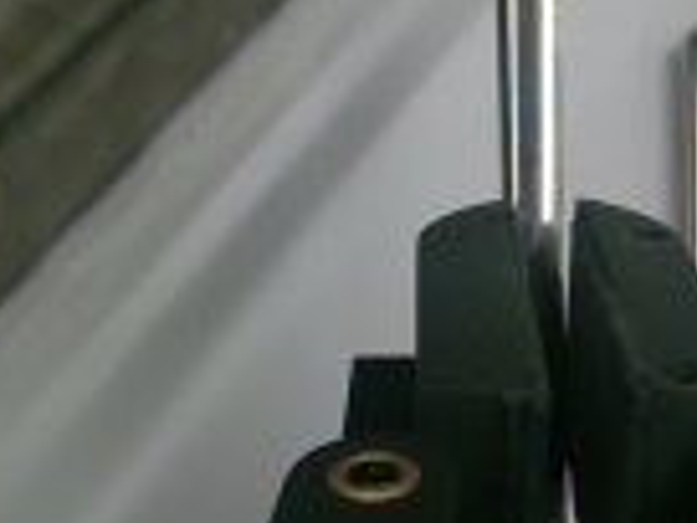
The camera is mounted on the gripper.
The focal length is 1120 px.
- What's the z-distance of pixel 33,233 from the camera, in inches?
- Close to 6.5 inches.
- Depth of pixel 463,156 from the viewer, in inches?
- Roughly 7.3 inches.
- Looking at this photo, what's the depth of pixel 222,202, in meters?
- It's about 0.179 meters away.
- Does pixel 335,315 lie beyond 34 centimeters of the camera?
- nope
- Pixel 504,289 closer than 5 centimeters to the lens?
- nope
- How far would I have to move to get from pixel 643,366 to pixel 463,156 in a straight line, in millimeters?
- About 113 millimeters.
